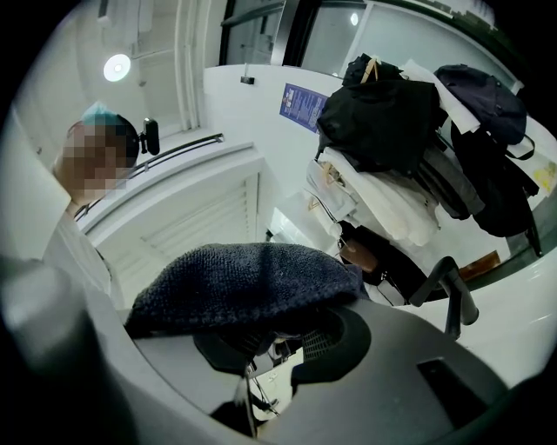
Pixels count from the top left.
(1) For this image, determine the depth of the spot at (188, 160). (in metres) Answer in a sentence.
Solution: The depth of the spot at (188, 160) is 1.2 metres.
(2) I'm trying to figure out if the spot at (297, 119) or the spot at (266, 116) is closer to the camera. Which? Answer in a sentence.
Solution: In this photo, of the spot at (297, 119) and the spot at (266, 116), the one closer to the camera is the spot at (297, 119).
(3) From where this photo was taken, how far away is the spot at (352, 198) (metres)? Answer in a sentence.
Solution: The camera is separated from the spot at (352, 198) by 0.7 metres.
(4) Relative to the camera, is the spot at (234, 187) nearer than the spot at (208, 237)?
Solution: yes
(5) how far apart the spot at (266, 116) and the spot at (234, 187)
(in metres) Reply in plain English.
Solution: Straight-line distance, the spot at (266, 116) to the spot at (234, 187): 1.2 metres.
(6) Camera-to-spot at (283, 203) range (metres)? Answer in a sentence.
Solution: The spot at (283, 203) sits 1.4 metres from the camera.
(7) Tell me the distance between the spot at (188, 160) and the spot at (208, 237). (in metres) Answer in a sentence.
Solution: The distance from the spot at (188, 160) to the spot at (208, 237) is 1.7 metres.
